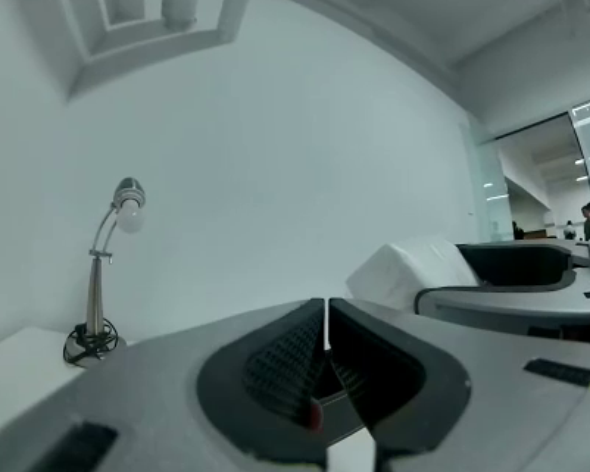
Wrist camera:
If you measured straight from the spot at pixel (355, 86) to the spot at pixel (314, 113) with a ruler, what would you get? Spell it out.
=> Thirty-seven centimetres
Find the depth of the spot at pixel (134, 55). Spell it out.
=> Fifty-six centimetres
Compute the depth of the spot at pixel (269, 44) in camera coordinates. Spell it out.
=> Seventy-eight centimetres
